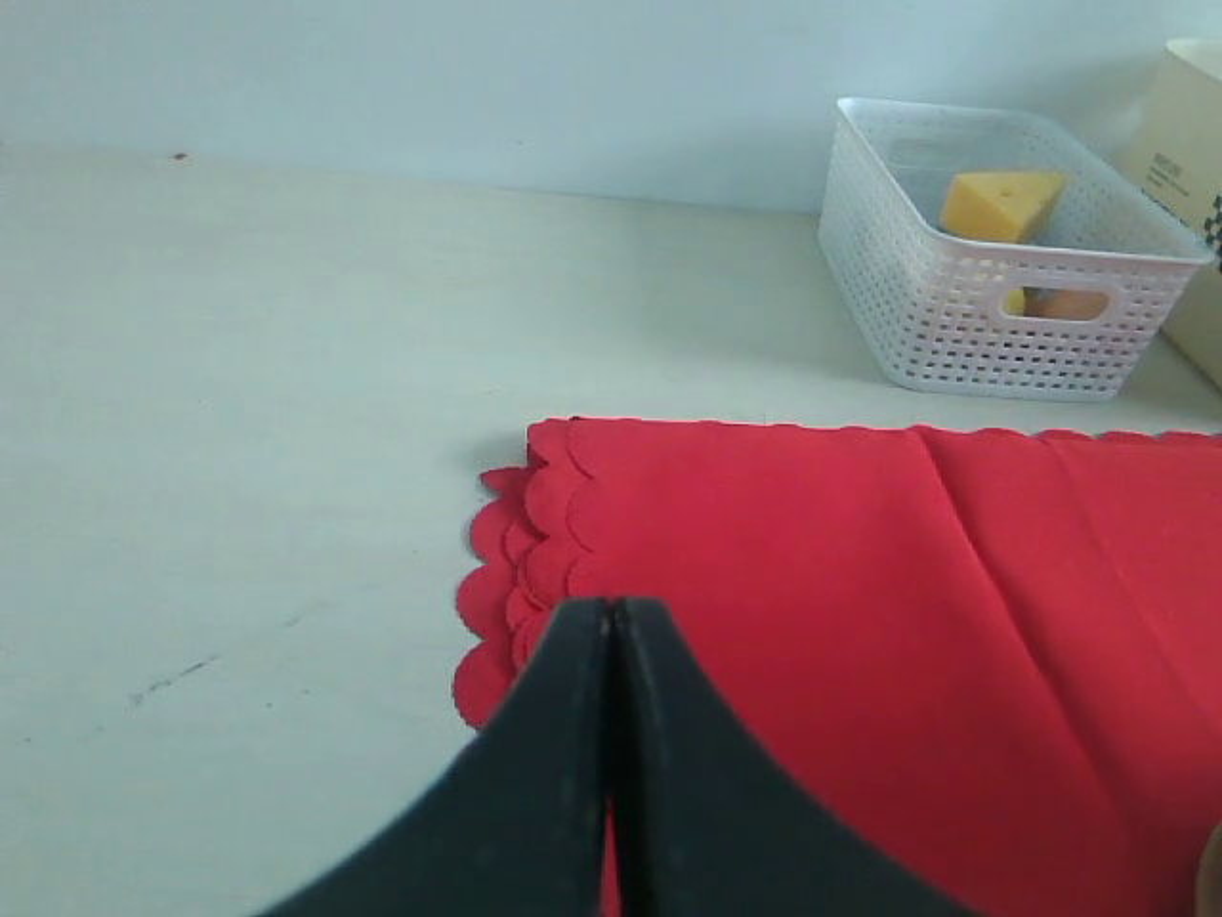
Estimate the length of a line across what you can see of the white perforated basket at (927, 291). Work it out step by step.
Actual size ≈ 22.0 cm
Edge pixels: (820, 238), (1195, 271)
Size in the image = √((1195 - 820)² + (271 - 238)²) = 376 px
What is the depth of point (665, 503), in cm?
39.2
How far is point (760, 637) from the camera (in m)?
0.341
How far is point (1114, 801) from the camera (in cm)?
29.9
